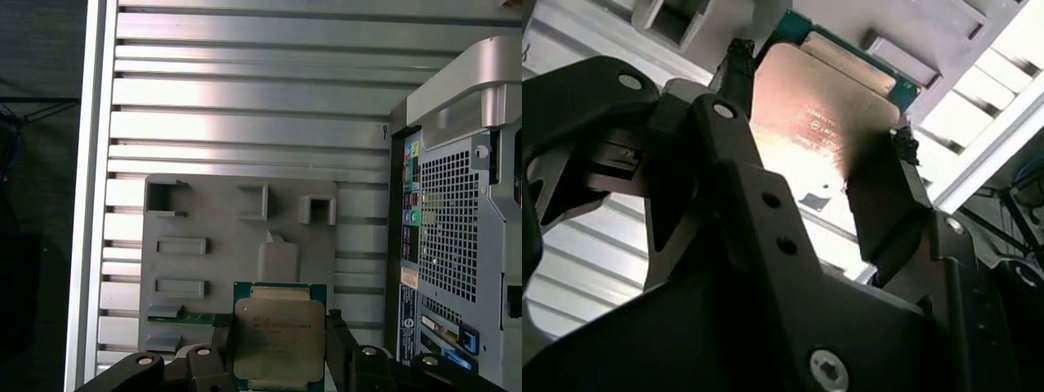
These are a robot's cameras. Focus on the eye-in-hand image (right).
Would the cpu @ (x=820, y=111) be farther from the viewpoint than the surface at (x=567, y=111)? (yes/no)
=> yes
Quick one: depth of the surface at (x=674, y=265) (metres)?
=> 0.100 m
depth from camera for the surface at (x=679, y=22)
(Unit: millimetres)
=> 323 mm
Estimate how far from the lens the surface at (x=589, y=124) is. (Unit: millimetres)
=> 90 mm
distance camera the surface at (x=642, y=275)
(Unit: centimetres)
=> 50.0 cm
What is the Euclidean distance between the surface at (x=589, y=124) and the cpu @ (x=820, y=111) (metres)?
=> 0.076 m
